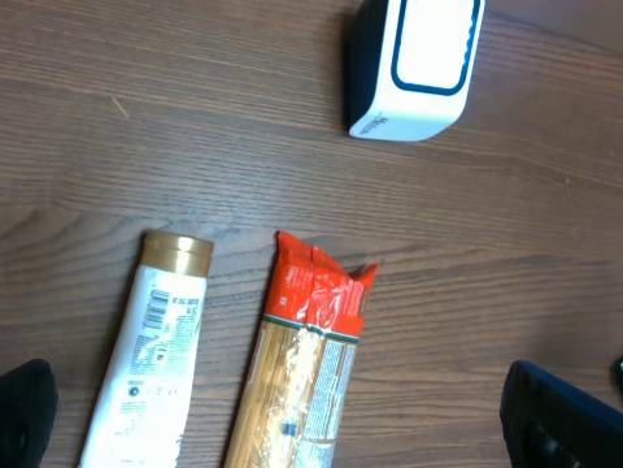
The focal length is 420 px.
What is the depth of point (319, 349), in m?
0.32
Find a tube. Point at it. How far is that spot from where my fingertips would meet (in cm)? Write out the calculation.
Where the fingertips would meet: pixel (268, 385), depth ≈ 9.5 cm
Tube: pixel (139, 415), depth ≈ 28.5 cm
Forward = object depth - fingertip depth = 28.5 - 9.5 = 19.0 cm
Right of the fingertips ≈ -9.0 cm
Down from the fingertips ≈ 8.8 cm
Total distance = √(forward² + right² + down²) = √(19.0² + (-9.0)² + 8.8²) = 22.8 cm
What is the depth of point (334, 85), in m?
0.38
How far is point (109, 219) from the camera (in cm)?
31.4
